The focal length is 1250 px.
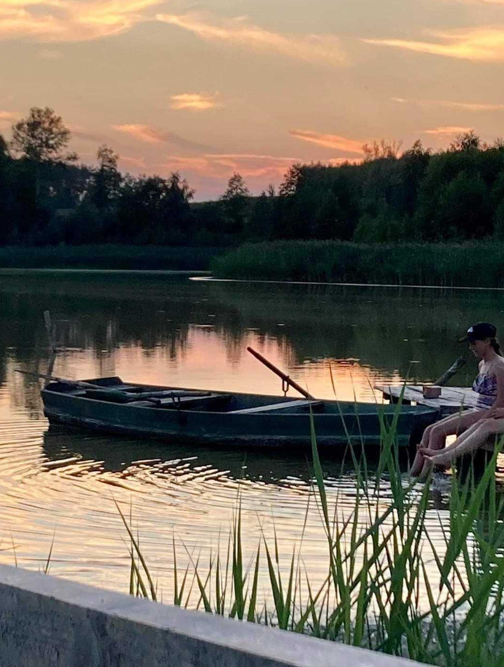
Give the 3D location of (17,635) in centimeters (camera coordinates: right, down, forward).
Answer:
(-38, 49, 204)

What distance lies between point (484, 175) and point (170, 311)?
144 feet

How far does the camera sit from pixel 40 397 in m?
17.4

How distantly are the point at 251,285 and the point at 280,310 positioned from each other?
58.3 ft

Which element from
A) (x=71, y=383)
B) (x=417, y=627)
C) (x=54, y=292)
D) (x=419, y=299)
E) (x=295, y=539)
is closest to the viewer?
(x=417, y=627)

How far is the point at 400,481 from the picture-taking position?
3323 mm

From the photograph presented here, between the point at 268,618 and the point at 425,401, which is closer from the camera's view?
the point at 268,618

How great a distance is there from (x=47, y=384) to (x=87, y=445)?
2133 mm

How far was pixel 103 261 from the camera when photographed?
79525mm

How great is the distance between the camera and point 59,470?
39.5ft

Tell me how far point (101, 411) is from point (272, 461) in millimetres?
2402

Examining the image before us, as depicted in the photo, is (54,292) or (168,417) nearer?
(168,417)

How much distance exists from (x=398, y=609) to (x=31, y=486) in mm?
8348

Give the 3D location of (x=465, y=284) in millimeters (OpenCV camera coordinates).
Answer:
(7645, -1760, 44648)

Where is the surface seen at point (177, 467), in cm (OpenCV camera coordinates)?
(-72, 131, 1220)

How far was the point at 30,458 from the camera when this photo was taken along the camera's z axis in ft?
41.6

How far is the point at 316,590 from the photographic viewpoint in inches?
282

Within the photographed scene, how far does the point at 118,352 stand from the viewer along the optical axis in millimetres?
24086

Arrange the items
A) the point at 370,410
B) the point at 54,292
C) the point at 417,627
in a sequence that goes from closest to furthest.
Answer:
the point at 417,627 → the point at 370,410 → the point at 54,292

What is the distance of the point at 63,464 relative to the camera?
40.7ft

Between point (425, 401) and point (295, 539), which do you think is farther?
point (425, 401)

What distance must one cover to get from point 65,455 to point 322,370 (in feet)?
28.0

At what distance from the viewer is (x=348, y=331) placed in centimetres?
2889
